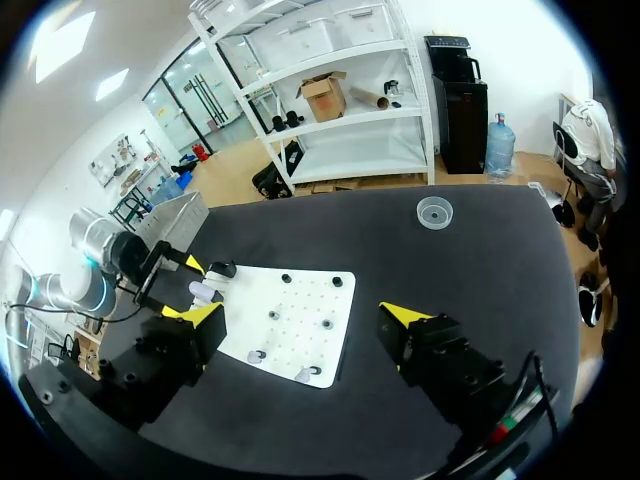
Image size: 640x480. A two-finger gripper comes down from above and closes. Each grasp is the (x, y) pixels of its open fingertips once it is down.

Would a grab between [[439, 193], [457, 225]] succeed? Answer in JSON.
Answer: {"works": false, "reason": "slips"}

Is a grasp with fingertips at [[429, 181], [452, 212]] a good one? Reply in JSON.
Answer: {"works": false, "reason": "finger_hits_object"}

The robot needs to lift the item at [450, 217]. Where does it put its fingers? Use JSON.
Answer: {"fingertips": [[410, 210], [458, 217]]}

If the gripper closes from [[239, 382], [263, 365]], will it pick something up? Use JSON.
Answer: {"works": false, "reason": "finger_hits_object"}

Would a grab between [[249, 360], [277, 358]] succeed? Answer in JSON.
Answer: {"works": true}

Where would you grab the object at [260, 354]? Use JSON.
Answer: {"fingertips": [[247, 362], [277, 353]]}

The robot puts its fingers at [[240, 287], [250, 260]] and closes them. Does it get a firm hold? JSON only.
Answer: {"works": false, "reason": "misses"}

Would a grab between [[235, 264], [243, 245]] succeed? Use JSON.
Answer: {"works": false, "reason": "misses"}

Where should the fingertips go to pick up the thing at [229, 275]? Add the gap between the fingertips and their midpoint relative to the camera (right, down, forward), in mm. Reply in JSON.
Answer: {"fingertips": [[217, 283], [228, 260]], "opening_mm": 54, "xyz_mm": [-161, 73, 377]}

